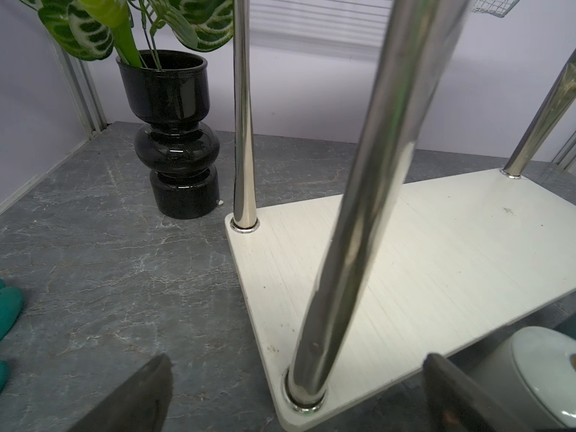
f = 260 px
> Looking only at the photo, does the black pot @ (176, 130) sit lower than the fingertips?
No.
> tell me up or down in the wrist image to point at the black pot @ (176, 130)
Up.
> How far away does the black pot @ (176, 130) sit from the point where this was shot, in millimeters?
About 301 millimeters.
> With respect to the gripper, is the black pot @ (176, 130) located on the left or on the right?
Left.
